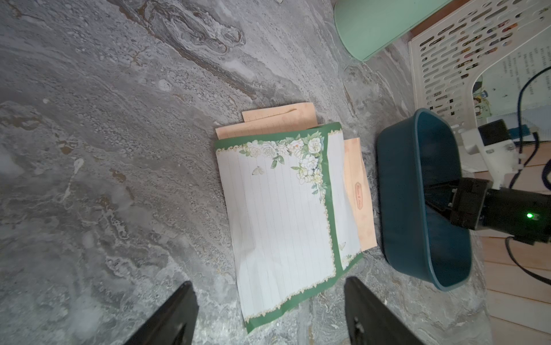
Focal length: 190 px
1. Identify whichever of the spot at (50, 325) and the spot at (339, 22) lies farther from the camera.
spot at (339, 22)
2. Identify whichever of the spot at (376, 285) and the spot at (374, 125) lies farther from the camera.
spot at (374, 125)
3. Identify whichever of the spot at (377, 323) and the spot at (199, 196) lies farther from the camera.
spot at (199, 196)
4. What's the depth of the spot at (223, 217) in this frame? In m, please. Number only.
0.183
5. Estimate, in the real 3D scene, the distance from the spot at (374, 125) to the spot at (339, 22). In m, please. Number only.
0.164
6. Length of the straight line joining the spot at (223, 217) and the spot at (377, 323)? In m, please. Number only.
0.143
